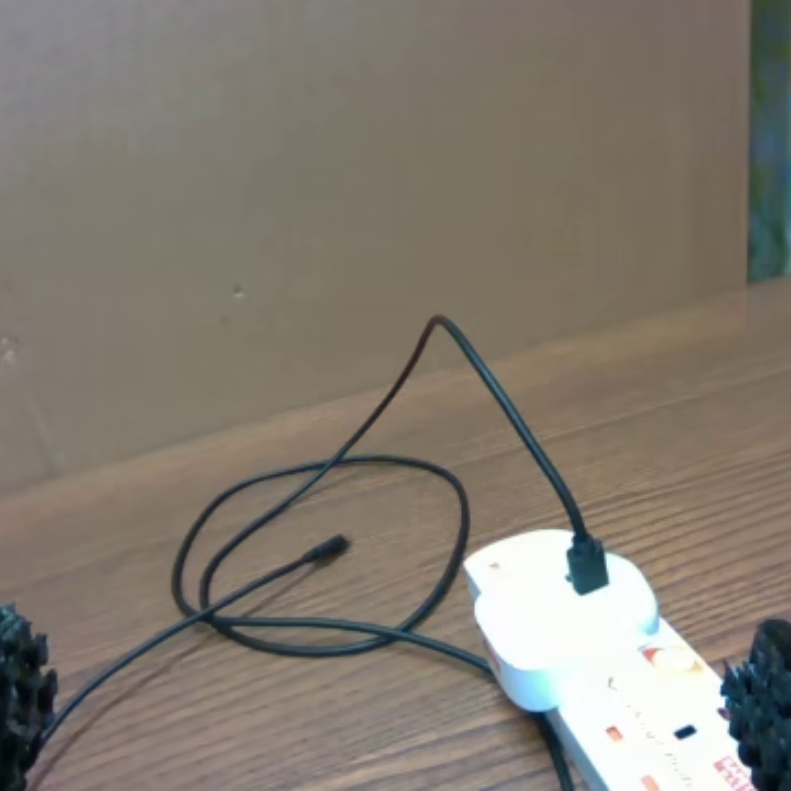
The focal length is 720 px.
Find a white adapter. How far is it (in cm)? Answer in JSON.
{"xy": [596, 666], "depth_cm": 26.9}
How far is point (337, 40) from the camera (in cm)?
53.5
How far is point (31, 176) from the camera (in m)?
0.53
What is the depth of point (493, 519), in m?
0.43
